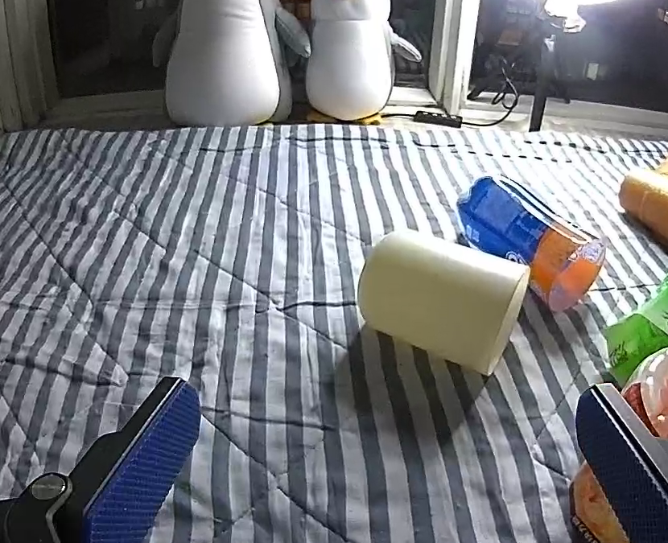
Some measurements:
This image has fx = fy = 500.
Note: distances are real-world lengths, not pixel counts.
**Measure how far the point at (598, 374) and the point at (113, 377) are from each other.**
They're about 33.4 centimetres apart.

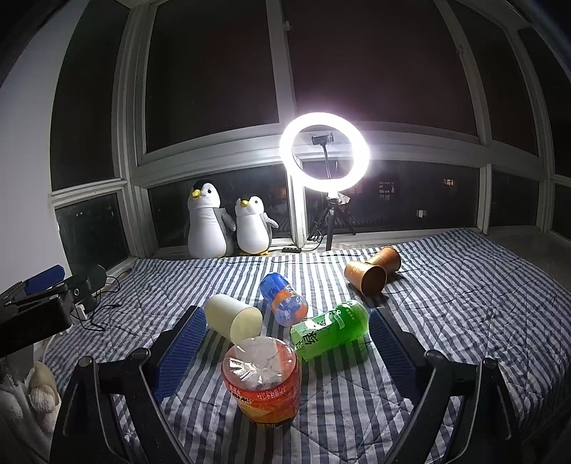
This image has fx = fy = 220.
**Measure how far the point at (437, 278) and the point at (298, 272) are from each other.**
They're about 38.7 centimetres apart.

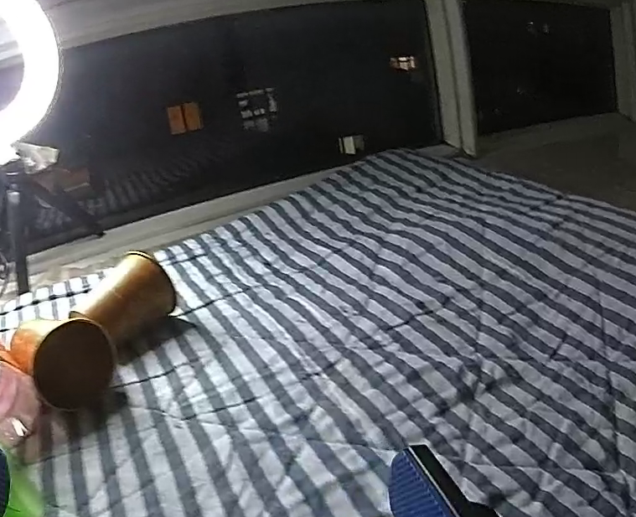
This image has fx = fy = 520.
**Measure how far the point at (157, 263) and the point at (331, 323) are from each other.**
They're about 16.8 centimetres apart.

